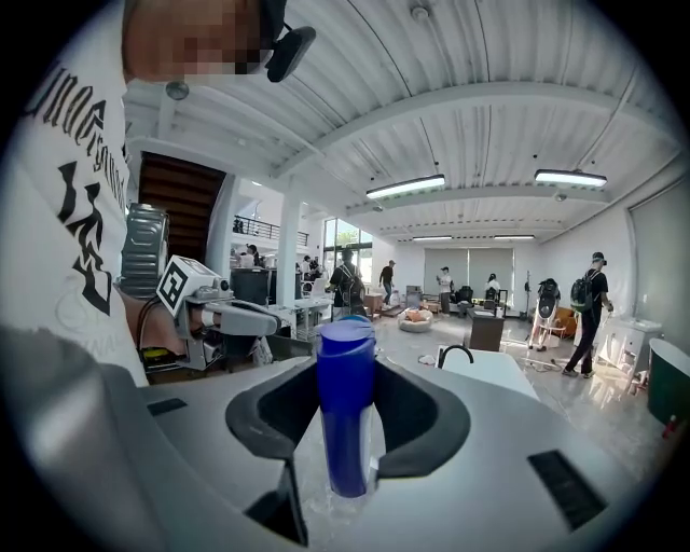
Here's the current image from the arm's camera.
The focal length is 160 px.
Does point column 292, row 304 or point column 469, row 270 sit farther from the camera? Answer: Point column 469, row 270.
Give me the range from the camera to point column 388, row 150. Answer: Around 1.9m.
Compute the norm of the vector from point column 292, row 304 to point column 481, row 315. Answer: Around 3.1m.
